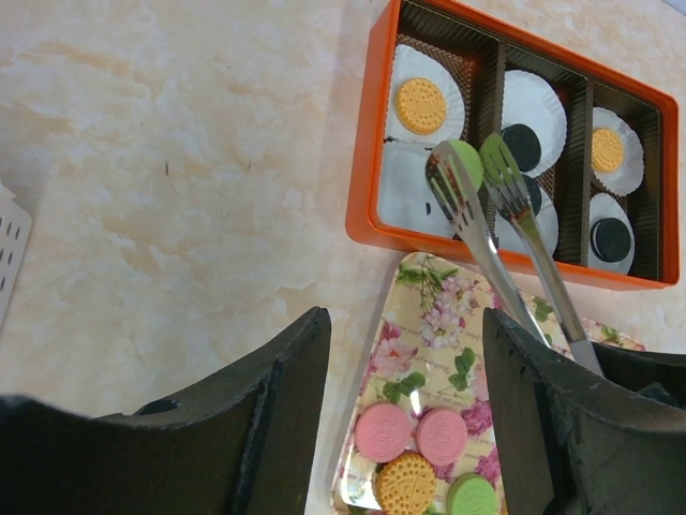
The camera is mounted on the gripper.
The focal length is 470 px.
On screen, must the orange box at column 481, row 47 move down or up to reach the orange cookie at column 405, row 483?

down

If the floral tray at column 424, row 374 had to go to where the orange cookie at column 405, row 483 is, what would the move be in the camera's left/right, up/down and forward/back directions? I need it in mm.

left: 16, then down: 77, then back: 27

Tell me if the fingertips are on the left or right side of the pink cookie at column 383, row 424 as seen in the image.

right

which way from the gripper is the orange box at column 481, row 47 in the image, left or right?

right

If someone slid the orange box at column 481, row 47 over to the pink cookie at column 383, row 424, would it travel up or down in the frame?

down

